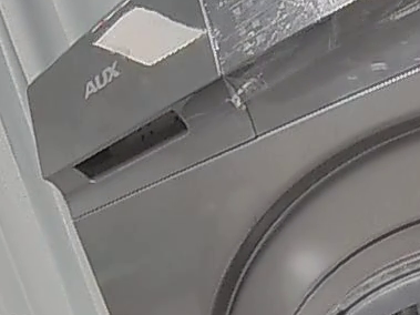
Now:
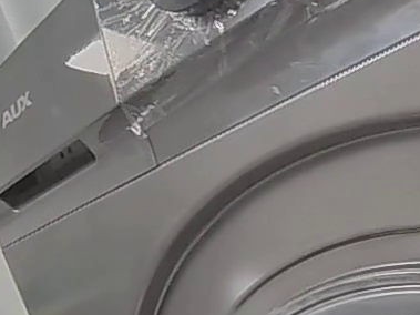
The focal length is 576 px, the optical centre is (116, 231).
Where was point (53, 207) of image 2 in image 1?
[137, 178]
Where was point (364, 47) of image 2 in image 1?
out of view
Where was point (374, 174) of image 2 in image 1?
out of view
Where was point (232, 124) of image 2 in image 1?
[337, 98]
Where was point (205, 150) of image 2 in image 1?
[307, 122]
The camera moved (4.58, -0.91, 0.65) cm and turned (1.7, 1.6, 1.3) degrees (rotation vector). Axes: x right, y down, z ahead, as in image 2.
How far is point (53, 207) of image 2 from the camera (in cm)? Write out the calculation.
In image 1: (137, 178)
Lens distortion: small
Without the rotation = (137, 178) rotated by (-1.7, -1.6, -1.3) degrees = (120, 195)
Disparity in x = 120 − 53 = 67 px
Pixels from centre = 120 − 116 = 4 px
Depth = (focal length × move right − pixels from centre × move ahead) / disparity = (576 × 4.58 − 4 × 0.65) / 67 = (2638.08 − 2.6) / 67 = 2635.48 / 67 = 39.3 cm
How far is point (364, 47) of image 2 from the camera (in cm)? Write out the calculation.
In image 1: out of view, so can't triangulate
Estimated depth ≈ 21.5 cm
